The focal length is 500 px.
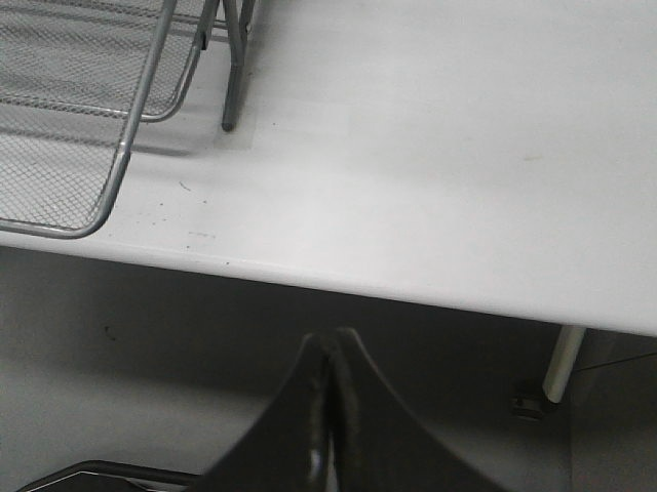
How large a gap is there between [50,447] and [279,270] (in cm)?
88.4

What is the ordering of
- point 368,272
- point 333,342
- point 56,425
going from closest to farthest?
point 333,342 → point 368,272 → point 56,425

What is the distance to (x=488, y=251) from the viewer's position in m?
0.372

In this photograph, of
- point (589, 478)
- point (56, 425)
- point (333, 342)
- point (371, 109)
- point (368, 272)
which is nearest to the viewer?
point (333, 342)

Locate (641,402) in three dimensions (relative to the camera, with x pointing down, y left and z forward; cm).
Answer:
(23.3, -43.7, 70.5)

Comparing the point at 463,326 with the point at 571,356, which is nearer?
the point at 571,356

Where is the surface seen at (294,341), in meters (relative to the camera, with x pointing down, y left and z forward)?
(0.226, 0.065, 1.059)

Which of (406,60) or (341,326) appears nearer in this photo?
(406,60)

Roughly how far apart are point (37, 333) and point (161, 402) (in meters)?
0.307

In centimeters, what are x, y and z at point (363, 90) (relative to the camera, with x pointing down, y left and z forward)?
(-12.0, -3.2, 42.2)

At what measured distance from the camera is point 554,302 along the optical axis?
359mm

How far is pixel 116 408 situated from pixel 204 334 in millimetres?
217

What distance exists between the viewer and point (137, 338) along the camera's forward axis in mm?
1060

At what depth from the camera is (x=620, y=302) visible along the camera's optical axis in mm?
360

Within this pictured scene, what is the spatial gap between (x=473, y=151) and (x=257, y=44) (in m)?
0.204

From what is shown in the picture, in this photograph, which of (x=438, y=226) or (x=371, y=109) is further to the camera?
(x=371, y=109)

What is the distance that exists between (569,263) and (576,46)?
201 mm

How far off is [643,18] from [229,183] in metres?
0.394

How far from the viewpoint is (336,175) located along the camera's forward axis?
39.3cm

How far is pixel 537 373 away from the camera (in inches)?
40.37

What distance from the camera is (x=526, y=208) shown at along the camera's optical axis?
0.385 metres

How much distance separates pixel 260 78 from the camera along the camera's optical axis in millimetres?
424

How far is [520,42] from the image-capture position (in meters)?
0.441
